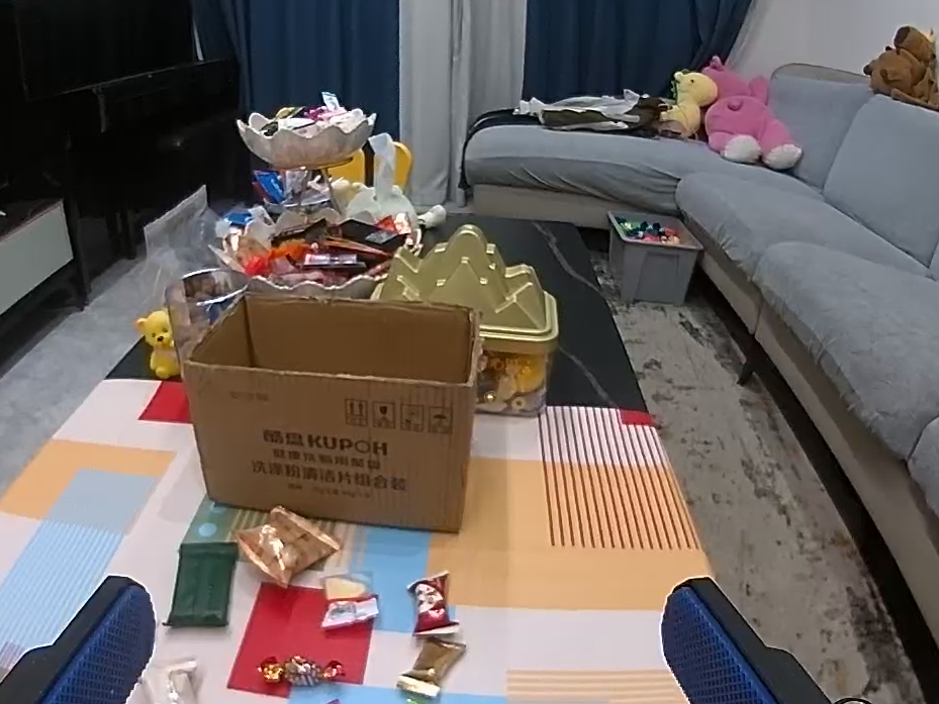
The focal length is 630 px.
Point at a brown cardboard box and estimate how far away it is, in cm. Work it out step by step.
Pixel: (323, 408)
Edge pixels: (188, 394), (472, 420)
Size in the image = sqrt((472 - 188)^2 + (420 - 394)^2) = 285 px
True size: about 23.1 cm
Depth = focal length * true size / size in the image = 630 * 23.1 / 285 = 51.1 cm
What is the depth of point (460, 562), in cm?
50.8
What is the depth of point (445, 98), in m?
2.544
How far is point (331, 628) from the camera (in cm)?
45.0
